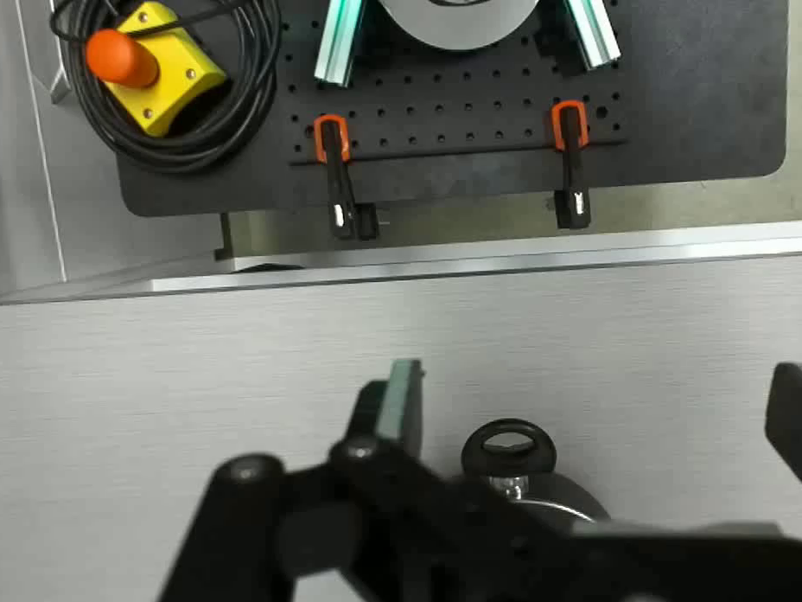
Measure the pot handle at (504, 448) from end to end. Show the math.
Real size ≈ 8.2 cm
Edges: (462, 448), (555, 448)
Size in pixels = 555 - 462 = 93 px
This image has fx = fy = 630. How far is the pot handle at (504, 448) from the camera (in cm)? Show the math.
Depth = focal length · real size / size in pixels = 630 · 8.2 / 93 = 55.5 cm
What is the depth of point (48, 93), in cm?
88.7
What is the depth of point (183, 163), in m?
0.628
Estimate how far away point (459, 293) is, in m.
0.640
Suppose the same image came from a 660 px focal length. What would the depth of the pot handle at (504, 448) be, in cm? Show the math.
Depth = focal length · real size / size in pixels = 660 · 8.2 / 93 = 58.2 cm
